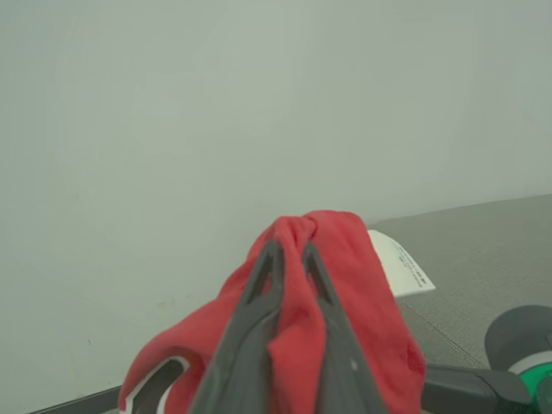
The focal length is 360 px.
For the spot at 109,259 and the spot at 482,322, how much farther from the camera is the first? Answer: I'd say 11.3 cm.
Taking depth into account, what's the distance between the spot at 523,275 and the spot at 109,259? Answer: Best guess: 66.6 cm.
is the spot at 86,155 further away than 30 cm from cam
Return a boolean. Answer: True
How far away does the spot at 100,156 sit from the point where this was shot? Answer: It's about 51.2 cm away.
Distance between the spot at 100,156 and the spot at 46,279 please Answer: 20.6 cm
